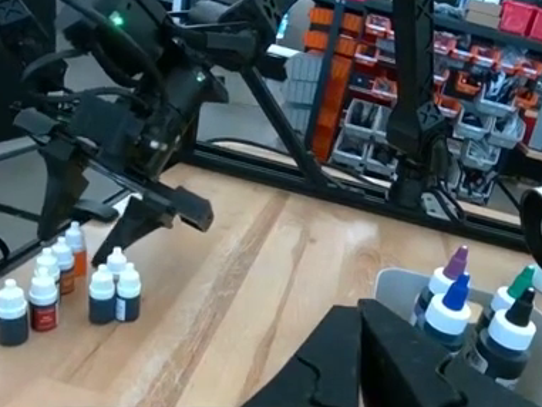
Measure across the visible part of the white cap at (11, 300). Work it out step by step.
Actual size ≈ 2.7 cm
Edge pixels: (11, 279), (11, 319)
Size in the image = 319 − 279 = 40 px
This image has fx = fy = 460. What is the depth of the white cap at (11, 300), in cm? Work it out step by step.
Depth = focal length × actual size / size in the image = 460 × 2.7 / 40 = 31.1 cm
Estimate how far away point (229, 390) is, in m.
0.330
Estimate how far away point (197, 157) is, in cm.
72.3
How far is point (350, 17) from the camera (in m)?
2.351
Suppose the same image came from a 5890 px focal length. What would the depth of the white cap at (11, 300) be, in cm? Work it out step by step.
Depth = focal length × actual size / size in the image = 5890 × 2.7 / 40 = 397.6 cm
